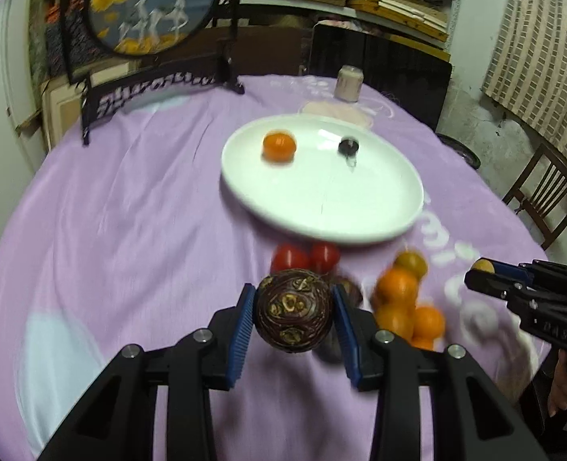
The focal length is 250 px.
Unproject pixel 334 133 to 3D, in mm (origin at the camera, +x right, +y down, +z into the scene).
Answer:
(82, -158, 376)

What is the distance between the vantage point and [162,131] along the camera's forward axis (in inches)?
14.91

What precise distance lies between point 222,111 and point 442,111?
5.527ft

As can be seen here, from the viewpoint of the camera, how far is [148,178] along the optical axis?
0.925 ft

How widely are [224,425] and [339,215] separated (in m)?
0.23

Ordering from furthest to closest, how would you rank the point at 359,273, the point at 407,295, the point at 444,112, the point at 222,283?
the point at 444,112
the point at 359,273
the point at 222,283
the point at 407,295

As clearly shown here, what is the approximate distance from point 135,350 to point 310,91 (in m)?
0.67

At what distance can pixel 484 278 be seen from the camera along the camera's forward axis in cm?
14.2

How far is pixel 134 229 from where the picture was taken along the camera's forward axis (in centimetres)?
22.8

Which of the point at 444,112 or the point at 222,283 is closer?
the point at 222,283

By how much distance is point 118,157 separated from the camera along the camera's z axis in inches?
12.39

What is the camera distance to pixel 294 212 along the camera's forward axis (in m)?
0.26

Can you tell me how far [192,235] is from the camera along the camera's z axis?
0.23m

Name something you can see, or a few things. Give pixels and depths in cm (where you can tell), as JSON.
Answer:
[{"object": "wooden chair", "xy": [541, 196]}, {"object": "white plate", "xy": [325, 208], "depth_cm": 27.2}, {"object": "small dark fruit", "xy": [349, 146], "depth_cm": 34.8}, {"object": "dark purple passion fruit", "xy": [294, 313], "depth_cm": 9.9}]

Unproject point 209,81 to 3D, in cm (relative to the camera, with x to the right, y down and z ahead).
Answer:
(-19.0, -37.4, 52.2)

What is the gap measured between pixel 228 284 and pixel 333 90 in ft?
2.07

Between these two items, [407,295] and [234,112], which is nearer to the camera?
[407,295]

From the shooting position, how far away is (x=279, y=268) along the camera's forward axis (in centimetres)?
20.0
